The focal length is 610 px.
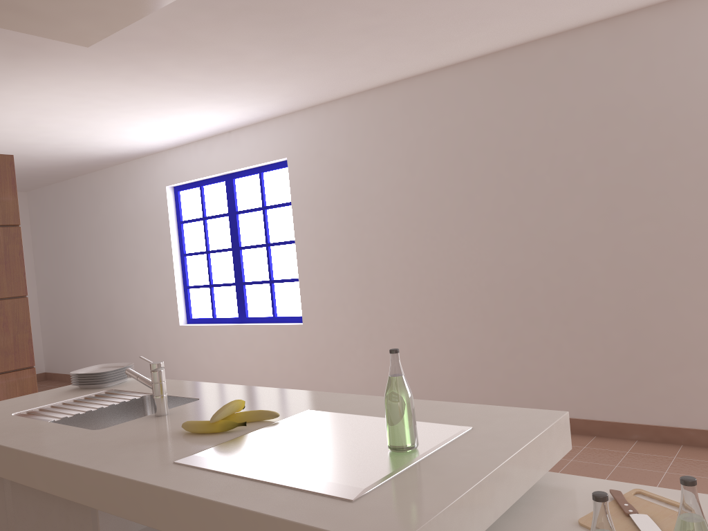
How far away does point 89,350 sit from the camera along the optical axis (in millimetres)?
7416

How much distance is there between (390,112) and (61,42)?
2.26m

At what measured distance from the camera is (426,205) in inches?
174

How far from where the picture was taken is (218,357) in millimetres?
5963

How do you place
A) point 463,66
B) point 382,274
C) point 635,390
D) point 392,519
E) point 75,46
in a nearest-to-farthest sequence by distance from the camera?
point 392,519
point 75,46
point 635,390
point 463,66
point 382,274

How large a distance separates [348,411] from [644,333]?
2.48 metres

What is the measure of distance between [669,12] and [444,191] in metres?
1.70

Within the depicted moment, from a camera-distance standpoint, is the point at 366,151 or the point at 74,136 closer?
the point at 366,151

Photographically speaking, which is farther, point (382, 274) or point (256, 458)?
point (382, 274)

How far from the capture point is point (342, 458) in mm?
1382

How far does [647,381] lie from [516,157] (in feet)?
5.19

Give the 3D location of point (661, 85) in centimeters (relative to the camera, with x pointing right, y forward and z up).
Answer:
(173, 345, 101)

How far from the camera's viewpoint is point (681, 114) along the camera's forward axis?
134 inches

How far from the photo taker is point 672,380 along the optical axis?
3.53 m

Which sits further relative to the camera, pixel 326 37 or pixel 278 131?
pixel 278 131

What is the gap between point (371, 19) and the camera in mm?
3266

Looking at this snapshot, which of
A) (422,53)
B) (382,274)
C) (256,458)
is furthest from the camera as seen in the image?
(382,274)

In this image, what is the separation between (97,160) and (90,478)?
5.57m

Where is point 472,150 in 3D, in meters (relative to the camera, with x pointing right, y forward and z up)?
(0.81, 4.18, 0.79)

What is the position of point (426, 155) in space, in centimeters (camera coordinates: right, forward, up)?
(52, 440, 79)

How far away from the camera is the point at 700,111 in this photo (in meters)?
3.35

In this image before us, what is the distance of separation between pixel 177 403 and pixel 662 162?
290 cm

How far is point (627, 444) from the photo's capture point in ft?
11.8
